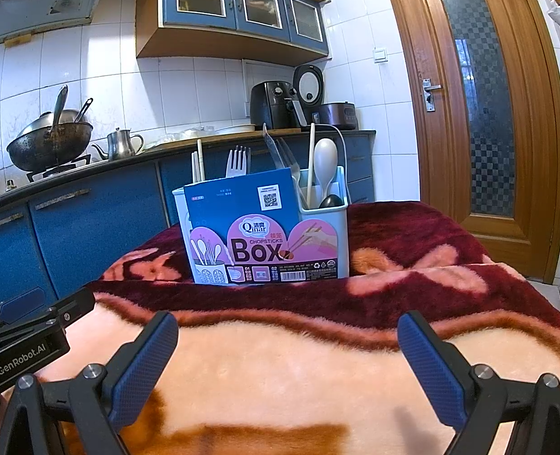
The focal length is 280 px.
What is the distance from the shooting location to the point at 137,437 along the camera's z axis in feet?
0.37

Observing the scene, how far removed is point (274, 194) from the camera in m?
0.27

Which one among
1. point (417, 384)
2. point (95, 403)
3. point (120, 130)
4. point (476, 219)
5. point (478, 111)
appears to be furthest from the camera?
point (476, 219)

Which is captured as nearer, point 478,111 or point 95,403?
point 95,403

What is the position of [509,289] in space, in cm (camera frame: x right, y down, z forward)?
(21.4, 5.6, 18.8)

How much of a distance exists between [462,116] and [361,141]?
587 millimetres

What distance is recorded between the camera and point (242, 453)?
0.350 feet

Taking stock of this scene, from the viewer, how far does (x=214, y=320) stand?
0.23 meters

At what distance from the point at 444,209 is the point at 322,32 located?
130.2 cm

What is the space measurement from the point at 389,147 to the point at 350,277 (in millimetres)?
1409

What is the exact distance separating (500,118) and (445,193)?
1.701 feet

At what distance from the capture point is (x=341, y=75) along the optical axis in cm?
151.1

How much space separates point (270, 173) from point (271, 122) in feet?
3.54

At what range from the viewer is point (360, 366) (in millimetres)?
158

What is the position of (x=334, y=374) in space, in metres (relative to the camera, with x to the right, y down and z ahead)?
(0.035, 0.093, 0.157)

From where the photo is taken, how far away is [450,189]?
1.25 metres

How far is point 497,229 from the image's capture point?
111.5 centimetres

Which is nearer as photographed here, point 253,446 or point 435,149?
point 253,446

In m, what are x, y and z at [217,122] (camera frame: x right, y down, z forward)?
(-0.332, -0.557, 1.372)

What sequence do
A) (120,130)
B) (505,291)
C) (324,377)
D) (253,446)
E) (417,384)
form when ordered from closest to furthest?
1. (253,446)
2. (417,384)
3. (324,377)
4. (505,291)
5. (120,130)

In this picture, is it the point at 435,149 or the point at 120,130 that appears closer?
the point at 120,130

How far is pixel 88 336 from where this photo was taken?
218mm

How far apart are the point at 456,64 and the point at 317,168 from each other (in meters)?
1.33
